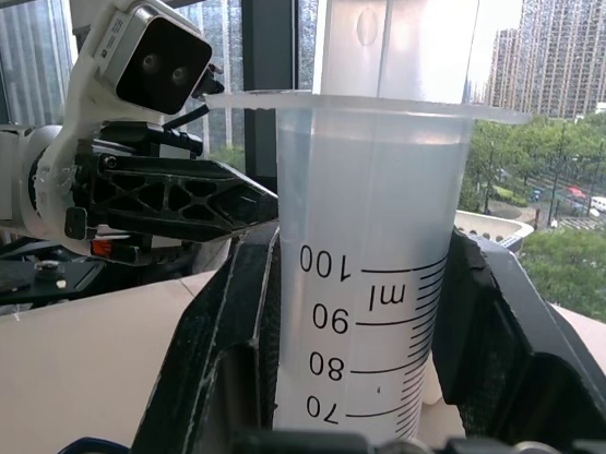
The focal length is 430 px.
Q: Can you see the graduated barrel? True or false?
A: True.
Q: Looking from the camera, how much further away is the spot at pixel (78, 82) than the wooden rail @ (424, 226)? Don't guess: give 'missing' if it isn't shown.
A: missing
